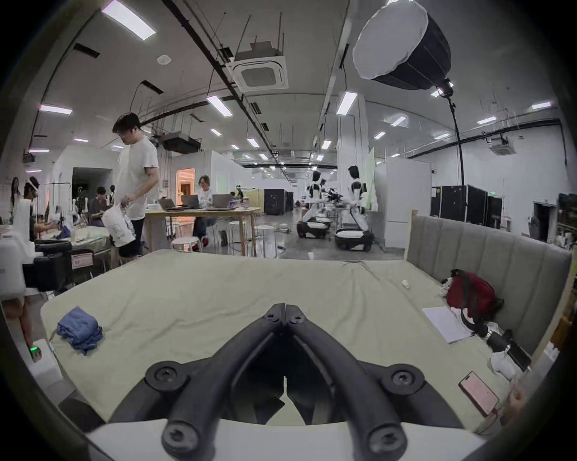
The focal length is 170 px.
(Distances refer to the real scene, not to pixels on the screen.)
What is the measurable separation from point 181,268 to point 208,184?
2241mm

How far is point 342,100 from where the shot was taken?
10.566ft

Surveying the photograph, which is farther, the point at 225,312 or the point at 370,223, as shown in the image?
the point at 370,223

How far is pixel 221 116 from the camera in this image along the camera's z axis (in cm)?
628.3

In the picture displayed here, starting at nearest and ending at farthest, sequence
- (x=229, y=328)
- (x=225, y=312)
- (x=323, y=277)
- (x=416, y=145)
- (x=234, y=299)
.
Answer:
(x=229, y=328)
(x=225, y=312)
(x=234, y=299)
(x=323, y=277)
(x=416, y=145)

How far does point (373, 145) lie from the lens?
715.3cm

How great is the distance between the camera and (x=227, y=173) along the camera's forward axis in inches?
305.64

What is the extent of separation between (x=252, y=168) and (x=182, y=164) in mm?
3612

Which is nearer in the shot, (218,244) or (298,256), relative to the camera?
(298,256)

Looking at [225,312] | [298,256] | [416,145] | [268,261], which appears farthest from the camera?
[416,145]

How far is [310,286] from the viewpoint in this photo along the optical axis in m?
0.78

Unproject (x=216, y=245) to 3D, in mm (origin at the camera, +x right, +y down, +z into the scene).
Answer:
(-1334, 276, 2991)

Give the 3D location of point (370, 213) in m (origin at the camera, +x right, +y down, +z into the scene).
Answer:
(1.808, -0.383, 3.507)

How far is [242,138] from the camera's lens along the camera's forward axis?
802.0 centimetres

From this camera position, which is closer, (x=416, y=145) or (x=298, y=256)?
(x=298, y=256)

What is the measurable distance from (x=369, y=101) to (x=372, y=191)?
15.558 feet

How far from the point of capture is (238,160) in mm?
8502

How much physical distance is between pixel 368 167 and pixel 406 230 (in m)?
1.62

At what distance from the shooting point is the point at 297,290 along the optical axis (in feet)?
2.40

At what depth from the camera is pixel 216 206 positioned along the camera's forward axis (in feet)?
7.27

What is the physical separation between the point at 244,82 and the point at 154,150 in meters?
2.62

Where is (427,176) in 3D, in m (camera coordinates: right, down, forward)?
(2.649, -1.039, 2.449)

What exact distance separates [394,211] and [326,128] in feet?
17.99
